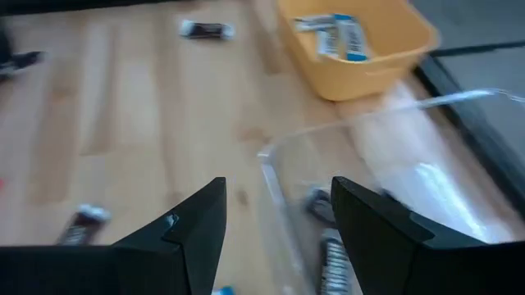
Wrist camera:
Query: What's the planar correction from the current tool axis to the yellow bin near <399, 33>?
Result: Right: 16.9 centimetres / up: 7.3 centimetres
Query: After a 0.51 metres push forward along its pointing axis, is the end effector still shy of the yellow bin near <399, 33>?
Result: No
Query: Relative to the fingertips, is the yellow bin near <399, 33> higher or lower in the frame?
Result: Higher
